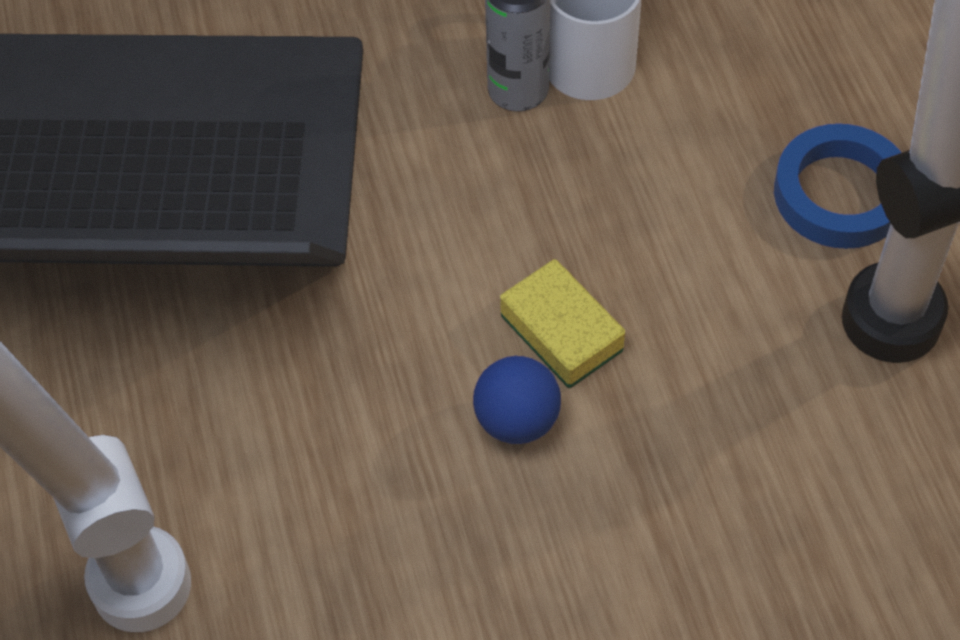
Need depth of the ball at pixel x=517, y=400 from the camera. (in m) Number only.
1.27
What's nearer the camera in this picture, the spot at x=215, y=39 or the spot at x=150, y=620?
spot at x=150, y=620
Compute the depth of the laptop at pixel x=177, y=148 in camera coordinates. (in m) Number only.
1.46
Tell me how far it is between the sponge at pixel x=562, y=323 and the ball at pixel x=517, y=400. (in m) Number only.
0.10
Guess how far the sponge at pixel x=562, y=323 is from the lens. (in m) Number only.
1.34
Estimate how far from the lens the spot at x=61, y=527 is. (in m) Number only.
1.30
